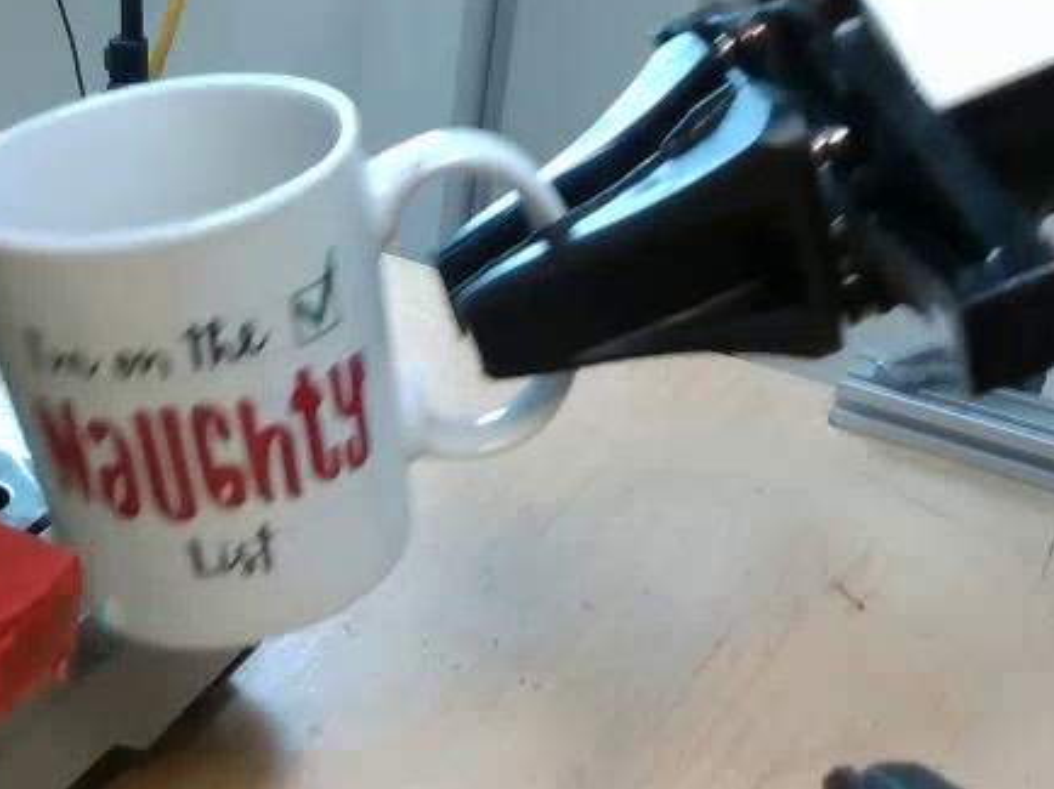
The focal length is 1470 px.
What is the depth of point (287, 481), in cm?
28.8
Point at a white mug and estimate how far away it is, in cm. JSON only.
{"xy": [205, 372], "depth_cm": 26.8}
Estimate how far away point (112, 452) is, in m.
0.282
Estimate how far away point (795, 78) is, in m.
0.303
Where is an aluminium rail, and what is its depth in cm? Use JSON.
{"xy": [979, 421], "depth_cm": 58.1}
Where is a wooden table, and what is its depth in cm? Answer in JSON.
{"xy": [639, 663], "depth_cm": 47.4}
